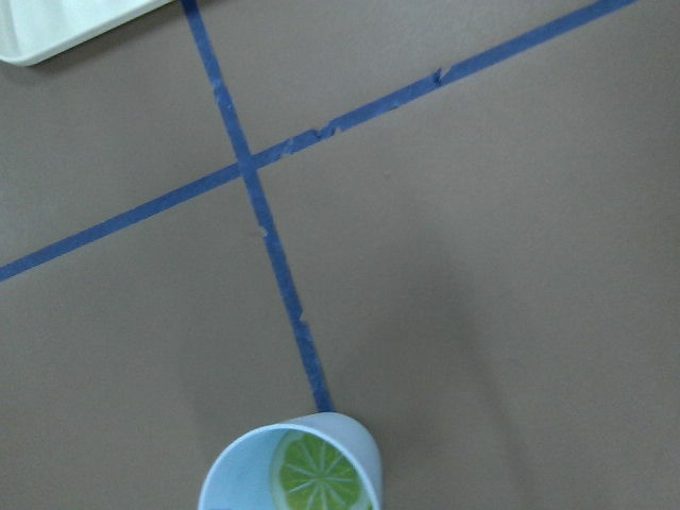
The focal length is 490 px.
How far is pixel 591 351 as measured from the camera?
260mm

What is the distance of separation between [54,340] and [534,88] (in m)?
0.338

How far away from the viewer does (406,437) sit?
0.892 ft

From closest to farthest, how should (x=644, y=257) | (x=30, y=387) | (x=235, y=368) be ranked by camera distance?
(x=644, y=257) → (x=235, y=368) → (x=30, y=387)

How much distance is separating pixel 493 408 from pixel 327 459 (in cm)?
9.4

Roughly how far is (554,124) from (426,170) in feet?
0.246

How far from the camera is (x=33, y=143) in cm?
34.4

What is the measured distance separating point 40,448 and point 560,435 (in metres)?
0.315

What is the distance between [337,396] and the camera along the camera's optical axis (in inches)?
11.10

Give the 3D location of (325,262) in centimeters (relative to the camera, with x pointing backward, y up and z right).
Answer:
(-29.3, -0.6, -0.9)

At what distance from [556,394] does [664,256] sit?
93 mm

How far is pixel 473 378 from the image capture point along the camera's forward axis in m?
0.269

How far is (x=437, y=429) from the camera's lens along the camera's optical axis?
10.60 inches

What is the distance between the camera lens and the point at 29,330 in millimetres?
327

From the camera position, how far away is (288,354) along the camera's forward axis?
0.953ft

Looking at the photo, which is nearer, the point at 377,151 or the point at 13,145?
the point at 377,151

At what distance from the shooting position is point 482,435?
265 millimetres

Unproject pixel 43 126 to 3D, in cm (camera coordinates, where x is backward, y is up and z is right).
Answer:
(-34.4, 8.9, -20.9)

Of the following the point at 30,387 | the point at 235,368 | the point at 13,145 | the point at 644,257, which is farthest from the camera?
the point at 13,145

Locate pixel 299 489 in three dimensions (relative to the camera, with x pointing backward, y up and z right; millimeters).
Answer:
(-271, -130, -23)

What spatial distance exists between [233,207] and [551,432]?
223 millimetres

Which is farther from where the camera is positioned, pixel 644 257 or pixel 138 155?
pixel 138 155

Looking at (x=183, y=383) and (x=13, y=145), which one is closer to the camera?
(x=183, y=383)
